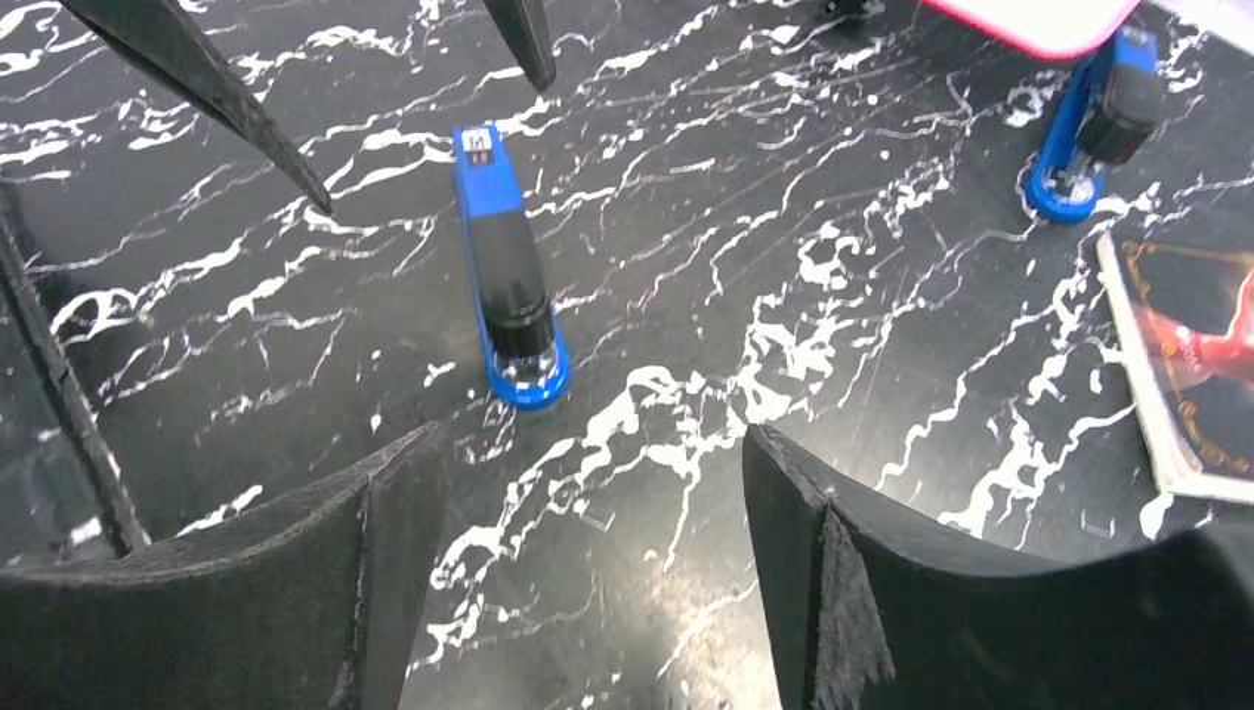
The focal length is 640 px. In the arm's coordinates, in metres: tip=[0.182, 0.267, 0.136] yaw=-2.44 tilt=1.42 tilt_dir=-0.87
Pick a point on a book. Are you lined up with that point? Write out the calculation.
Book: at (1177, 287)
Spot straight below the gripper: (602, 569)
Offset right in the picture: about 0.292 m
Offset up in the picture: about 0.135 m
Picture right, in the arm's axes = (cos(yaw), sin(yaw)) = (cos(-2.44), sin(-2.44)) = (-0.764, -0.645)
Picture up, in the arm's axes = (-sin(yaw), cos(yaw)) = (0.645, -0.764)
Move = offset right * picture right + offset up * picture up = 0.292 * (-0.764, -0.645) + 0.135 * (0.645, -0.764) = (-0.136, -0.291) m
Target = tip + move = (0.182, 0.267) + (-0.136, -0.291) = (0.046, -0.024) m
Distance to move = sqrt((-0.136)^2 + (-0.291)^2) = 0.321 m
Lined up (within 0.02 m)? 0.321 >= 0.02, so no
